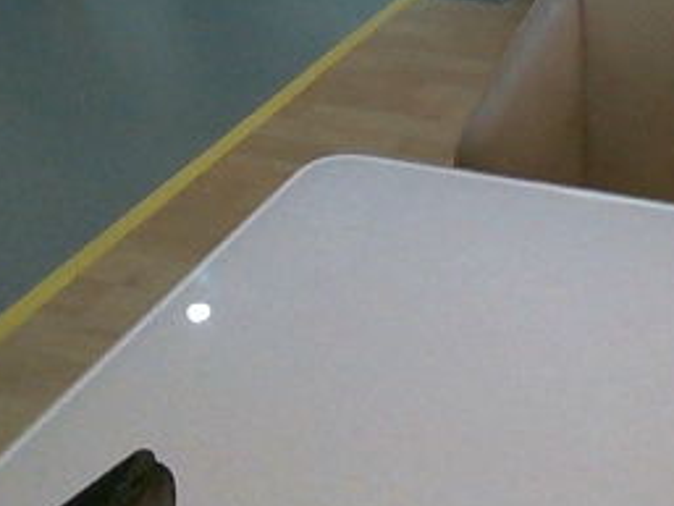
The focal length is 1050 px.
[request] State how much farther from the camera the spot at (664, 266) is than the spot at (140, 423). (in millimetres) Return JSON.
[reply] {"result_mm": 136}
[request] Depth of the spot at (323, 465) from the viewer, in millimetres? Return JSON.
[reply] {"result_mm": 597}
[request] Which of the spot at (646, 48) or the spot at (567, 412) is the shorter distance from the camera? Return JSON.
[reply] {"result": "spot at (567, 412)"}
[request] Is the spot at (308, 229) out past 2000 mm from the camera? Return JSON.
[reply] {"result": false}
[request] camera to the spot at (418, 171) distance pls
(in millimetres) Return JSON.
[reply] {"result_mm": 907}
